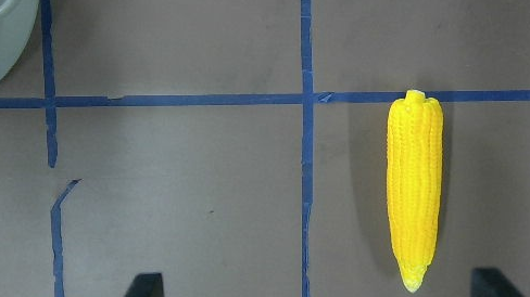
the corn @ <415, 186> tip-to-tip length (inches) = 7.4
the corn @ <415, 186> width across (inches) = 1.9
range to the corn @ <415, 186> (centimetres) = 43.6
